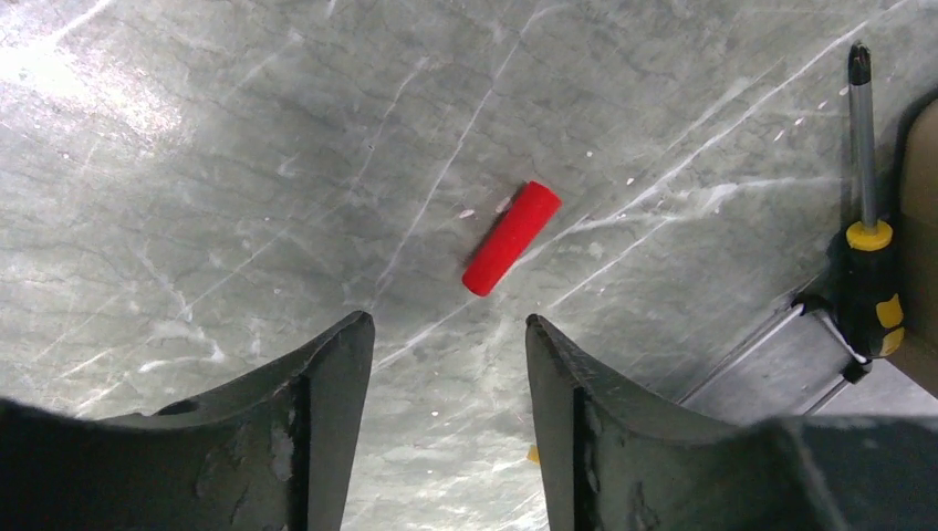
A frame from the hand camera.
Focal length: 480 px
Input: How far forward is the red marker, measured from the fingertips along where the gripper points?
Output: 3.2 cm
